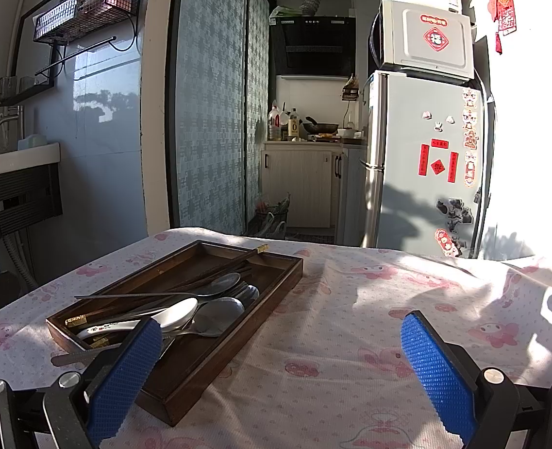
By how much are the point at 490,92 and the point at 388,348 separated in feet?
3.239

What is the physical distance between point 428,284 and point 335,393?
0.241 metres

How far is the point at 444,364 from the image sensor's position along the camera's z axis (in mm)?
71

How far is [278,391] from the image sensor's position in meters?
0.206

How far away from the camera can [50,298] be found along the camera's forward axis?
0.305 m

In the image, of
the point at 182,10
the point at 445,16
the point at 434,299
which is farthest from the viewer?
the point at 182,10

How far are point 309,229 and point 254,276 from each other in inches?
75.22

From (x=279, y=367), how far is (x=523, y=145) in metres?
0.895

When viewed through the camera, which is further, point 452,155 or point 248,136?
point 248,136

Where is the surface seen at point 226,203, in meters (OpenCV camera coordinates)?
(-0.267, -0.114, 1.595)

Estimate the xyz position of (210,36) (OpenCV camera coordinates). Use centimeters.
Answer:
(-30.2, -86.7, 115.3)

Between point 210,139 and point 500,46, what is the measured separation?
1247 millimetres

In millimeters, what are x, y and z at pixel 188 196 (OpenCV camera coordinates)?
(-347, -113, 1148)

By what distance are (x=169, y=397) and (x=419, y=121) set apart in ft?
3.011

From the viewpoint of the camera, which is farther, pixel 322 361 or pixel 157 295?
pixel 157 295

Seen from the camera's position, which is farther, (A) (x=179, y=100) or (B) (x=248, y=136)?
(B) (x=248, y=136)

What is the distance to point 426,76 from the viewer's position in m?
0.760

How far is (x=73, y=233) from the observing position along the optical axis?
34.45 inches

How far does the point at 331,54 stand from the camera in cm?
222.5

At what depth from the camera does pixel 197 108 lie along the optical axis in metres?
1.137

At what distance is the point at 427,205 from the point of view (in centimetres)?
86.1

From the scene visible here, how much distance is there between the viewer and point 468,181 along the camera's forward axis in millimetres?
810

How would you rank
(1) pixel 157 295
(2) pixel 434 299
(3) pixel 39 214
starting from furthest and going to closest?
1. (3) pixel 39 214
2. (2) pixel 434 299
3. (1) pixel 157 295
